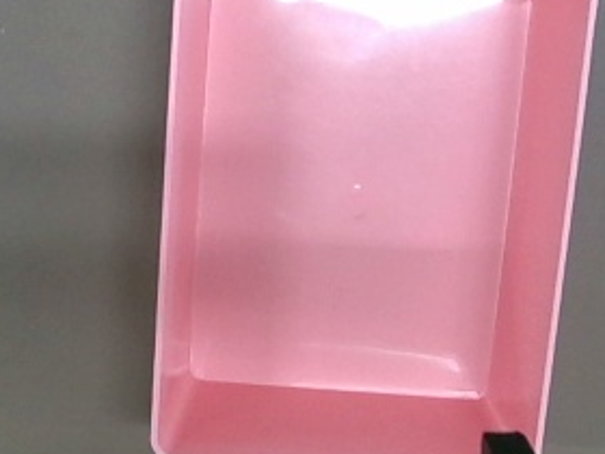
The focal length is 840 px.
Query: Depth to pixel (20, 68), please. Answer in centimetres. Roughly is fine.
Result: The scene depth at pixel (20, 68) is 57 centimeters.
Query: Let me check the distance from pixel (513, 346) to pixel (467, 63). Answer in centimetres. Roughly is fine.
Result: The Euclidean distance from pixel (513, 346) to pixel (467, 63) measures 19 centimeters.
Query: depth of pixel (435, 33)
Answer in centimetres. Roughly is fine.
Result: The range from the camera to pixel (435, 33) is 57 centimeters.
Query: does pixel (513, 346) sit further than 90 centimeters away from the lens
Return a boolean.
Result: False
